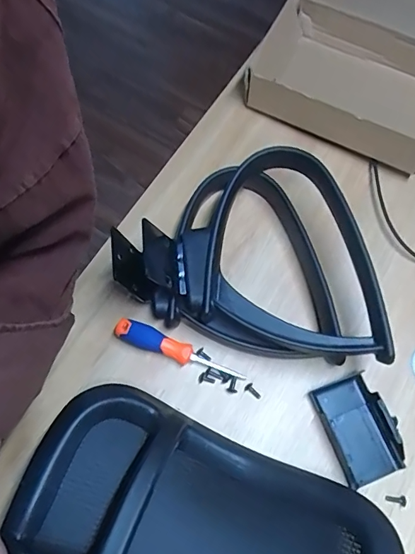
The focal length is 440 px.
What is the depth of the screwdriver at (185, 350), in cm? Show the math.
Opposite edges: (116, 324), (244, 379)
Physical size across the view ≈ 18.8 cm
Apparent size = √((244 - 116)² + (379 - 324)²) = 139 px
Depth = focal length · physical size / apparent size = 440 · 18.8 / 139 = 59.5 cm
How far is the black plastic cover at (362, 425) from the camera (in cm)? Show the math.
Opposite edges: (338, 381), (382, 478)
Physical size across the view ≈ 13.6 cm
Apparent size = √((382 - 338)² + (478 - 381)²) = 107 px
Depth = focal length · physical size / apparent size = 440 · 13.6 / 107 = 55.9 cm
